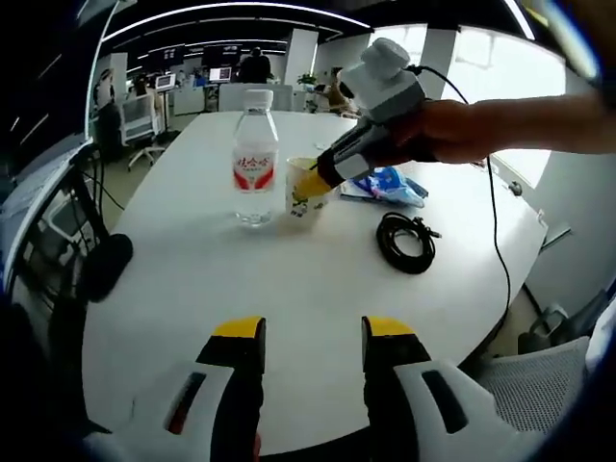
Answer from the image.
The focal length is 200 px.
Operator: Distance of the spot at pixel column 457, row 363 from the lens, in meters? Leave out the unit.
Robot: 0.152
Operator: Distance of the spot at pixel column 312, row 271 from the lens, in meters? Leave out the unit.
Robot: 0.231
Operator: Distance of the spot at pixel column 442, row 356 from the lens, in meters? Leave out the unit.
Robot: 0.161
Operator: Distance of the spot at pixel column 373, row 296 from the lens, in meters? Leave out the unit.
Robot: 0.218
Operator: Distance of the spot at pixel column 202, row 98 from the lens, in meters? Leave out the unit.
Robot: 3.500
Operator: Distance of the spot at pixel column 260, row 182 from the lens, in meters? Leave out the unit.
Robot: 0.221
